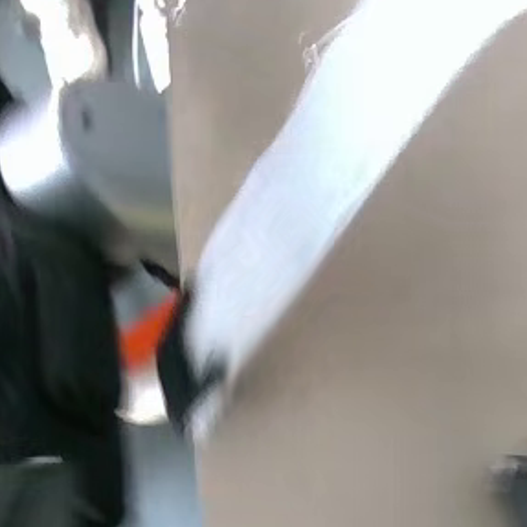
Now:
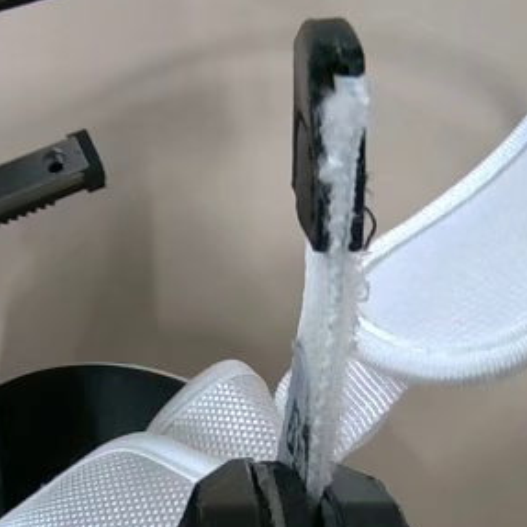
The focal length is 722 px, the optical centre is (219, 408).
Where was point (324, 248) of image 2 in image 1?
moved
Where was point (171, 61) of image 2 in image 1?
out of view
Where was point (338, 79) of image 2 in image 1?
moved
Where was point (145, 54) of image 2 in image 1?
out of view
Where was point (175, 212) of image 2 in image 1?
out of view
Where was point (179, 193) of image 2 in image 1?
out of view
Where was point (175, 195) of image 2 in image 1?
out of view
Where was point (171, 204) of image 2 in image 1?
out of view
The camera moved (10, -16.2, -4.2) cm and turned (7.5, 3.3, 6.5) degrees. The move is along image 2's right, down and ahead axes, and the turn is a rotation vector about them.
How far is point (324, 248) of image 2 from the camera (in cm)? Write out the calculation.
Same point in image 1: it moved, so can't triangulate
Depth ≈ 6.8 cm
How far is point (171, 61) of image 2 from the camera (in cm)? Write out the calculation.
Same point in image 1: out of view, so can't triangulate
Depth ≈ 25.3 cm
